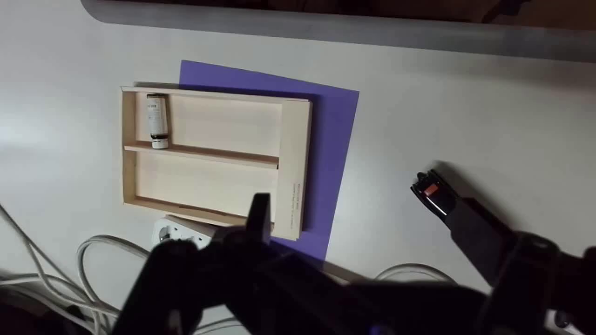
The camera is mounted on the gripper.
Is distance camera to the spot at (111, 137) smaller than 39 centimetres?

No

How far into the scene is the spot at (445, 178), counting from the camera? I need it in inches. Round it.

17

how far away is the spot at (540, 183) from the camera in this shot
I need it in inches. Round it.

16

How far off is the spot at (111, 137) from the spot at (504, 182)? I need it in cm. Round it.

56

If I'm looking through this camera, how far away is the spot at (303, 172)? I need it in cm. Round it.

44

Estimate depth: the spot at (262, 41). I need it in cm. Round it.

45

